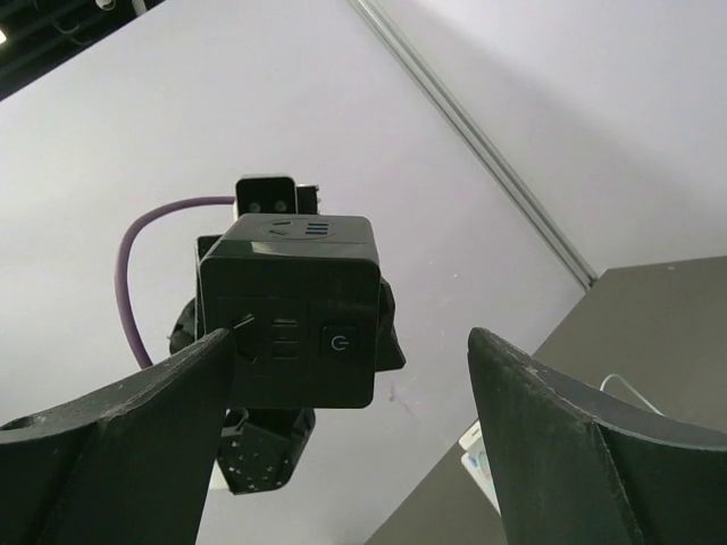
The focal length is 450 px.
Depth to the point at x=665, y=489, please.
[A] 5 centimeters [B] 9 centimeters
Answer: A
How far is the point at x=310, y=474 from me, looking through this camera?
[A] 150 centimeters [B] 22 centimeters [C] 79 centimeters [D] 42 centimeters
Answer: C
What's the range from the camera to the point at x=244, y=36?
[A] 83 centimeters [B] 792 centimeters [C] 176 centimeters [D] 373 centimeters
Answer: A
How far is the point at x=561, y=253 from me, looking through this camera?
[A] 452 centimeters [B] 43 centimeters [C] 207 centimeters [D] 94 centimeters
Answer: D
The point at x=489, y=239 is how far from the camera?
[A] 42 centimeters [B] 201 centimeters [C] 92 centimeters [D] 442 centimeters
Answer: C
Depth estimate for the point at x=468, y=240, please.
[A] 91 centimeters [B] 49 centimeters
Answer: A
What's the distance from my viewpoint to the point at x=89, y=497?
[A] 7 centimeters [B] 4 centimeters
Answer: A
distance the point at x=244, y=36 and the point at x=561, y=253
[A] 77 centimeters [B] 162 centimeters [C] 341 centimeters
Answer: A
